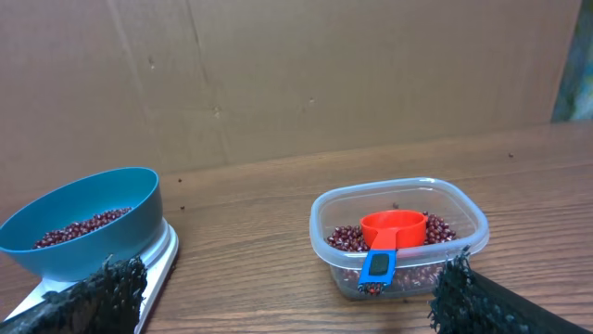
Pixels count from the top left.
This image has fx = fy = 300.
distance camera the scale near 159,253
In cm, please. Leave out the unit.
36.0
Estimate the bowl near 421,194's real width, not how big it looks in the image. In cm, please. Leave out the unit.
15.1
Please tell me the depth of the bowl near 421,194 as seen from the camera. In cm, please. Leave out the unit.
33.8
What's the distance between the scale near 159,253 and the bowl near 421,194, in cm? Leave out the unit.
31.4
